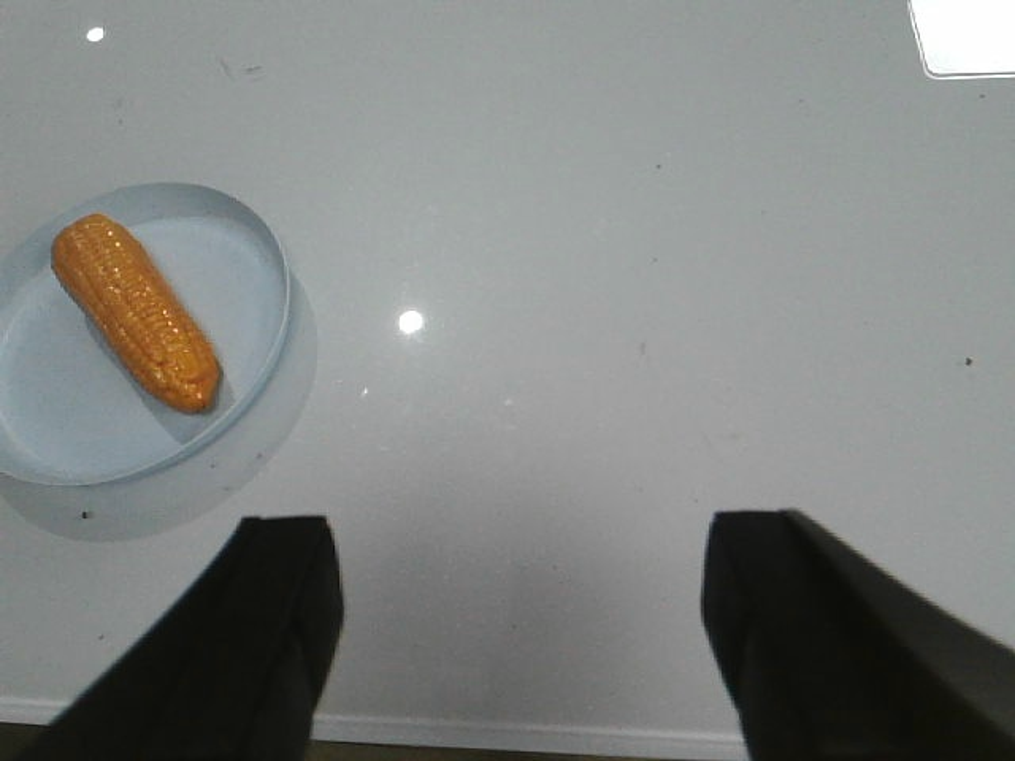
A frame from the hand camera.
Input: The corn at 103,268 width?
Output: It's about 40 mm across.
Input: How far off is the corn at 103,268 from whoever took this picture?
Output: Somewhere near 402 mm.
